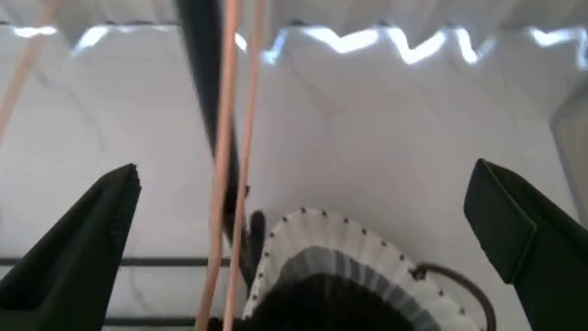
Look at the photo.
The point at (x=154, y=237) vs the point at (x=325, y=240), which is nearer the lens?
The point at (x=325, y=240).
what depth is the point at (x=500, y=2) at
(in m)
1.22 m.
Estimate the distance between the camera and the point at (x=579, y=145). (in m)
1.22 m.
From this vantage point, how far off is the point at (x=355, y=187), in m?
1.20 m.
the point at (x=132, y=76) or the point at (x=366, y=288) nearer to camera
The point at (x=366, y=288).
